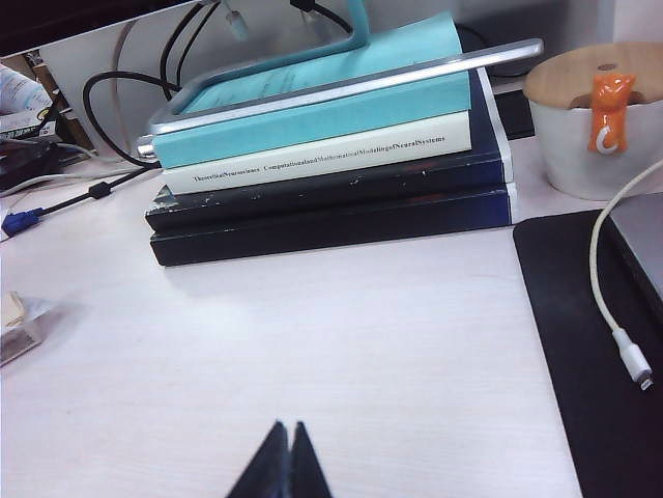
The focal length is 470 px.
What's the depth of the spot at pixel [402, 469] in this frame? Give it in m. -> About 0.219 m
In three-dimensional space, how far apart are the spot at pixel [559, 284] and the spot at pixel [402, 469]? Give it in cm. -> About 14.5 cm
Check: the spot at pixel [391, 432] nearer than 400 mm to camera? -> Yep
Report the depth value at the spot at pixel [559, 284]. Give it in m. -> About 0.282 m
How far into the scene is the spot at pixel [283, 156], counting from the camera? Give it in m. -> About 0.373 m
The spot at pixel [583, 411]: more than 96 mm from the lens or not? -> Yep
